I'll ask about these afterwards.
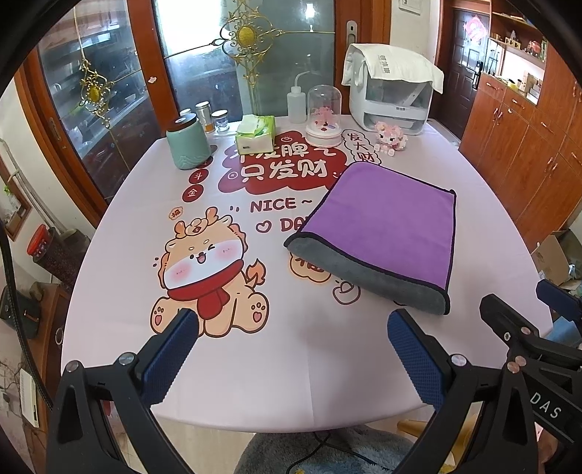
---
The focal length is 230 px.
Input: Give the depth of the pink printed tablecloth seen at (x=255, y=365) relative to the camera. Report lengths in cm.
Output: 27.6
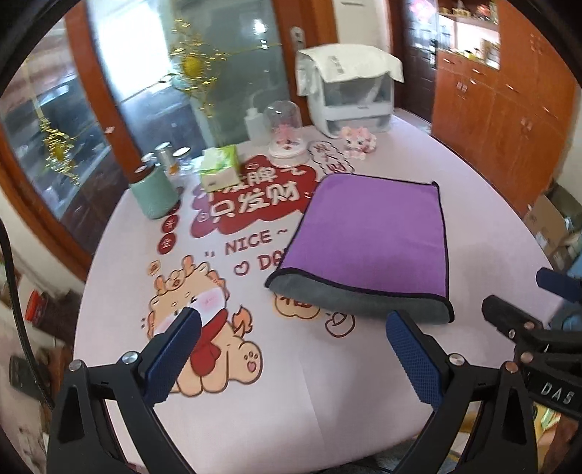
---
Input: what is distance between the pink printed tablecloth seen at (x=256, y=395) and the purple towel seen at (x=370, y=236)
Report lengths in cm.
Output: 32.1
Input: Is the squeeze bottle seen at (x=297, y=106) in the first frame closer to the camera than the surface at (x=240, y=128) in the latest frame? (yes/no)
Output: yes
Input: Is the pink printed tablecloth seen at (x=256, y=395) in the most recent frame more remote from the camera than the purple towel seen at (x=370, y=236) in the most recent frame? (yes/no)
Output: no
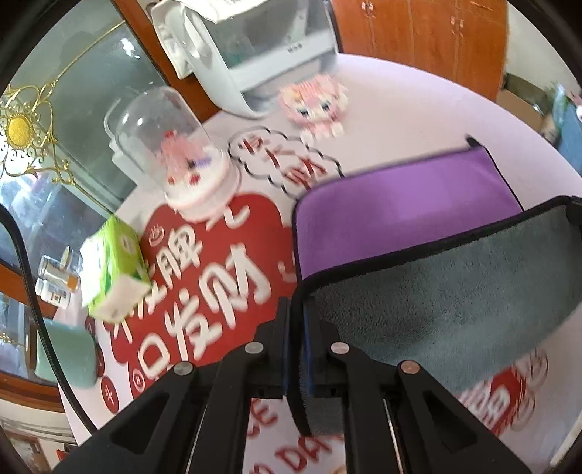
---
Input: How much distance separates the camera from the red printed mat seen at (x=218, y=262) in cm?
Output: 25.0
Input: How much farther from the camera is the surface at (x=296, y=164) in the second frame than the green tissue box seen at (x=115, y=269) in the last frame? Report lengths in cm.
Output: 36.6
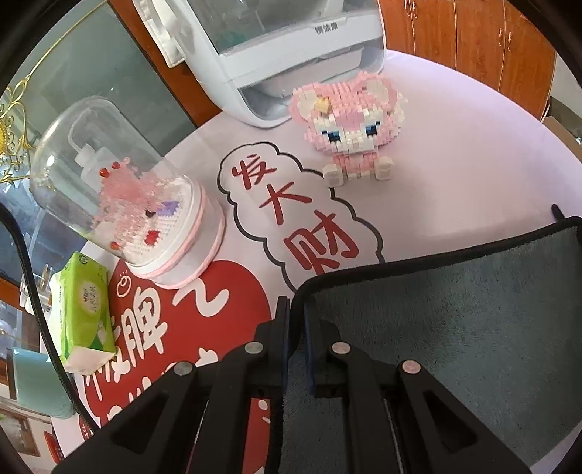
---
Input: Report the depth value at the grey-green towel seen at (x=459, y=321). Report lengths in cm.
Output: 10.7
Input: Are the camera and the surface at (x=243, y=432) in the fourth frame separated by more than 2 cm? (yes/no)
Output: yes
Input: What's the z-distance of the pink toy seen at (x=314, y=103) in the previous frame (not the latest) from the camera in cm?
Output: 25.2
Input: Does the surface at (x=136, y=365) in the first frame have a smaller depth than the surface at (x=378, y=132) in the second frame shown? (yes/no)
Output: yes
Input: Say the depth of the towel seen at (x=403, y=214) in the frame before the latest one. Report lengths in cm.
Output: 20.9
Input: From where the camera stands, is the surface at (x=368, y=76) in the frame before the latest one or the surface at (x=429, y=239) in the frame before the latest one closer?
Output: surface at (x=429, y=239) in the frame before the latest one
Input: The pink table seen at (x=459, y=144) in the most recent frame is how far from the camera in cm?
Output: 17.2
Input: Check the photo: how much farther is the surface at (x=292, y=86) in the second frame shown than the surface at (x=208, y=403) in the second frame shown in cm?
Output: 42.2
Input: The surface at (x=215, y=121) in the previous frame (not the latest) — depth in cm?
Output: 42.2
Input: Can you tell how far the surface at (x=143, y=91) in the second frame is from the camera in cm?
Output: 52.9
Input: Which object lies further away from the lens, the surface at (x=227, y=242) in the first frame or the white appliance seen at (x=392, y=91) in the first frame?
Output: white appliance seen at (x=392, y=91) in the first frame
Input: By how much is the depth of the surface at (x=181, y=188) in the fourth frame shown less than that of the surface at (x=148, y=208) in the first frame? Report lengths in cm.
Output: 31.4
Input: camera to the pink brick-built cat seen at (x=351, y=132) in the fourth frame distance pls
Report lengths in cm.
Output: 14.6
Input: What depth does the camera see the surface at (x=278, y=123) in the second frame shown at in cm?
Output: 51.6
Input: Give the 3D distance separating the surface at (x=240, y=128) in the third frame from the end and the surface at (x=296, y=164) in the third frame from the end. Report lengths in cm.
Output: 34.8
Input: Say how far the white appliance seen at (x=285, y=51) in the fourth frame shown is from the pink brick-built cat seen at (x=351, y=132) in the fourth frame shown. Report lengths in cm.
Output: 12.3
